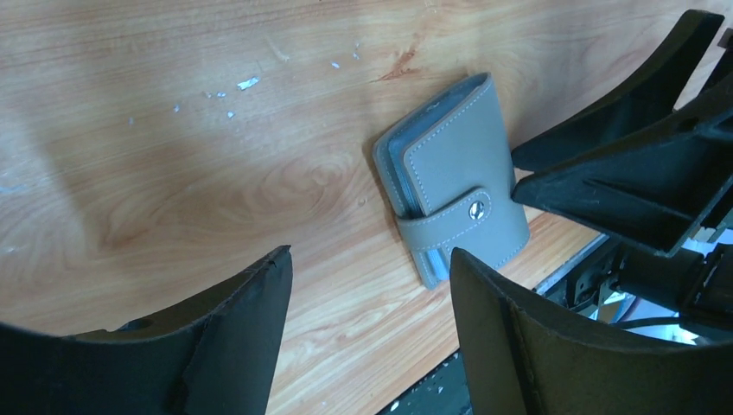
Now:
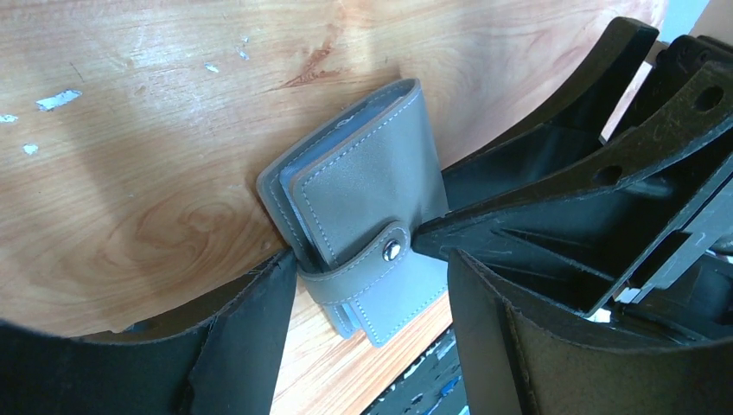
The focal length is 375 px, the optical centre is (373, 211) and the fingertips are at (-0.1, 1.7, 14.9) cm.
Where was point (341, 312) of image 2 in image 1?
[425, 260]
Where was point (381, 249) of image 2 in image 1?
[467, 208]
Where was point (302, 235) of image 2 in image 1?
[401, 192]
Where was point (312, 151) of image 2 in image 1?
[410, 129]
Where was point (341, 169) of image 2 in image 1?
[437, 143]
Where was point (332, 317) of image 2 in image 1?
[418, 265]
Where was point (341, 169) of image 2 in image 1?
[436, 143]
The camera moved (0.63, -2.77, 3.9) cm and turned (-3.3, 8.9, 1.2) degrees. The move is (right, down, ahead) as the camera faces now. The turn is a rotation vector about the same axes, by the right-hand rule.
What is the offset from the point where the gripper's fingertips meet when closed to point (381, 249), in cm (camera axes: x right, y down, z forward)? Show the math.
Same point in image 1: (467, 208)
Lens distortion: small
Without the rotation = (467, 208) rotated by (3.3, -8.9, -1.2) degrees = (407, 185)
Parallax in y = 185 - 249 = -64 px
Pixels from centre = 185 - 211 = -26 px
Depth = (focal length * move down - pixels from centre * move ahead) / parallax = (375 * (-2.77) - (-26) * 3.9) / (-64) = (-1038.75 - (-101.4)) / (-64) = -937.35 / (-64) = 14.6 cm
Right of the camera = (x - centre x) * depth / focal length = (381 - 373) * 14.6 / 375 = 0.3 cm
Down from the camera = (y - centre y) * depth / focal length = (249 - 211) * 14.6 / 375 = 1.5 cm
Offset = (right, down, depth) - fingertips = (0.3, 1.5, 14.6) - (-0.1, 1.7, 14.9) = (0.4, -0.2, -0.3) cm
If I closed now, would that point be between the fingertips? yes
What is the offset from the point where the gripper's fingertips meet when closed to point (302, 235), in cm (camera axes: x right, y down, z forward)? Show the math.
Same point in image 1: (401, 192)
Lens distortion: small
Without the rotation = (401, 192) rotated by (3.3, -8.9, -1.2) degrees = (342, 170)
Parallax in y = 170 - 235 = -65 px
Pixels from centre = 170 - 211 = -41 px
Depth = (focal length * move down - pixels from centre * move ahead) / parallax = (375 * (-2.77) - (-41) * 3.9) / (-65) = (-1038.75 - (-159.9)) / (-65) = -878.85 / (-65) = 13.5 cm
Right of the camera = (x - centre x) * depth / focal length = (302 - 373) * 13.5 / 375 = -2.6 cm
Down from the camera = (y - centre y) * depth / focal length = (235 - 211) * 13.5 / 375 = 0.9 cm
Offset = (right, down, depth) - fingertips = (-2.6, 0.9, 13.5) - (-0.1, 1.7, 14.9) = (-2.5, -0.8, -1.4) cm
If I closed now, would that point be between the fingertips? maybe
